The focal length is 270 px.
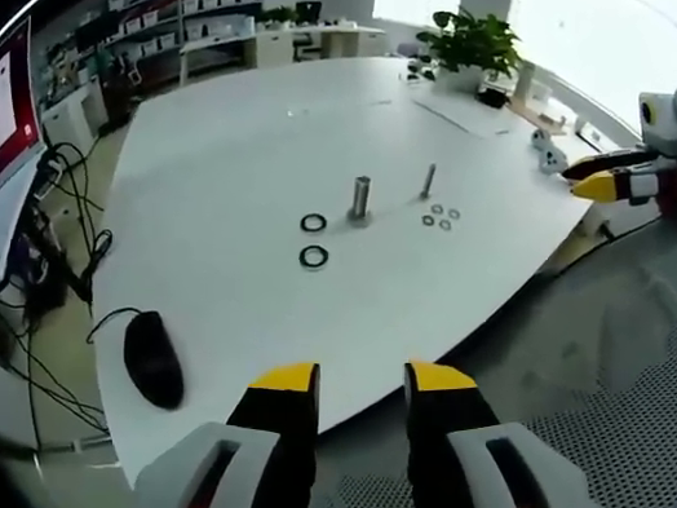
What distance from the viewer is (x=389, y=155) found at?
478 millimetres

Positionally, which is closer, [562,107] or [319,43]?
[562,107]

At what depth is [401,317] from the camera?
282 millimetres

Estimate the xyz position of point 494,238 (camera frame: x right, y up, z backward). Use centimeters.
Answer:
(23.0, 2.2, -35.9)

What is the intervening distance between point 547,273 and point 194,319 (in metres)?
0.472

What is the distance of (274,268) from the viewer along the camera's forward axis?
317mm

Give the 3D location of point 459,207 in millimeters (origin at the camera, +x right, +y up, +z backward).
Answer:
(190, 73, -398)

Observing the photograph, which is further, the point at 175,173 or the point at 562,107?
the point at 562,107

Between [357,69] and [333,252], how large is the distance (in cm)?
94.9

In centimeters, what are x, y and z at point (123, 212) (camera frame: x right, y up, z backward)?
(-38.4, 6.8, -37.1)

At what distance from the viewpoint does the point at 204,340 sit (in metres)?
0.257

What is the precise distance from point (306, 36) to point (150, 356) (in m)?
4.835

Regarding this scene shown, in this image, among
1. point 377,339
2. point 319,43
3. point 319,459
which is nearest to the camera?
point 319,459

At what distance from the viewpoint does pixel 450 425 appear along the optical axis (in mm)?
62

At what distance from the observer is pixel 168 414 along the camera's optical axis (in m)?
0.202

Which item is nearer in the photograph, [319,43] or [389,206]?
[389,206]

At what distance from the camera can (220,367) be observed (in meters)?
0.241

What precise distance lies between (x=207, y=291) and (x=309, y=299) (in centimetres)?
12.2

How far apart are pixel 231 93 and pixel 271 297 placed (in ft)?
2.445

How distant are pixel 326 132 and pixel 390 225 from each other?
0.933 ft

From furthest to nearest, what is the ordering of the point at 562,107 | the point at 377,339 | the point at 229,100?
the point at 562,107 → the point at 229,100 → the point at 377,339

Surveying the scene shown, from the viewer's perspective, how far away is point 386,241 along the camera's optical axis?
0.348 meters

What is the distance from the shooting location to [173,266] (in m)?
0.311
